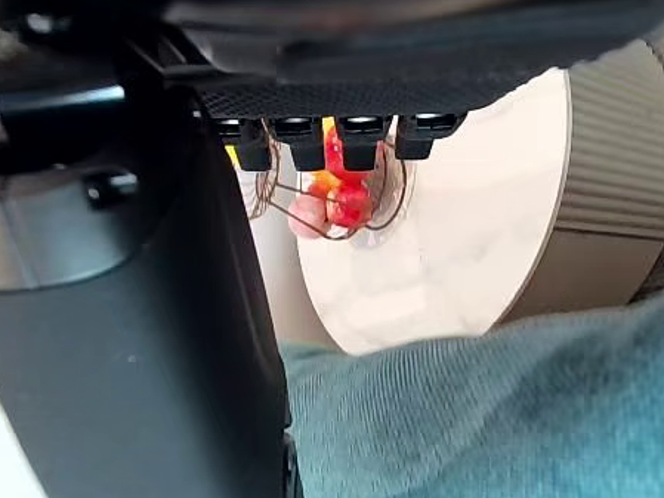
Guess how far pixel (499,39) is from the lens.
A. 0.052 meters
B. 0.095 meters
A
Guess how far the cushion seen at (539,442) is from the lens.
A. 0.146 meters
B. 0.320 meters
A
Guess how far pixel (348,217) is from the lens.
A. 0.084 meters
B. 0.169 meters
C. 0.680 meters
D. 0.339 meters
C
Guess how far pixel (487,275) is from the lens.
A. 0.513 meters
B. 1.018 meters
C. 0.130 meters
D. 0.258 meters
A
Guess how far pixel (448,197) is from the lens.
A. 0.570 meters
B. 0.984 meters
A
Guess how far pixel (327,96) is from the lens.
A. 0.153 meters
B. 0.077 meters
B
